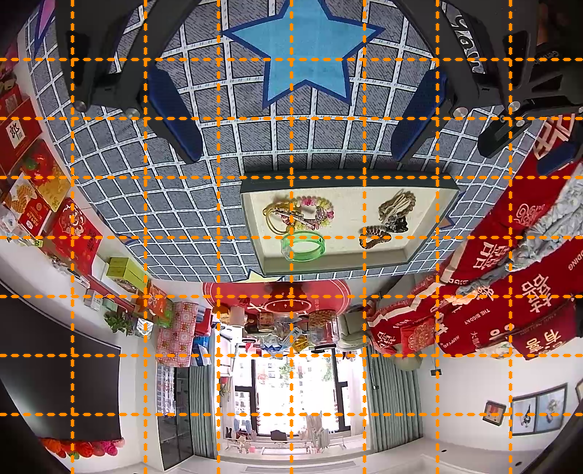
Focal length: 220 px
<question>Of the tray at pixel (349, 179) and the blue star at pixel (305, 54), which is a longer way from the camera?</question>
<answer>The tray</answer>
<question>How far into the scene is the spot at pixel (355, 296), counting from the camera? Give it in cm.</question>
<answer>~229.9 cm</answer>
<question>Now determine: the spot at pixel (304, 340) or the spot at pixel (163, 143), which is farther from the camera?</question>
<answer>The spot at pixel (304, 340)</answer>
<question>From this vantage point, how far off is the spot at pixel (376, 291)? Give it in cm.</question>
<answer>~222.2 cm</answer>
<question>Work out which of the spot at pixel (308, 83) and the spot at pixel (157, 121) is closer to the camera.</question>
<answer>The spot at pixel (157, 121)</answer>
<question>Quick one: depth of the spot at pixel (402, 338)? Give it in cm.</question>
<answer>~179.9 cm</answer>
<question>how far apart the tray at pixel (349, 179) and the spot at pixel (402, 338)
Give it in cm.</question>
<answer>~215.7 cm</answer>
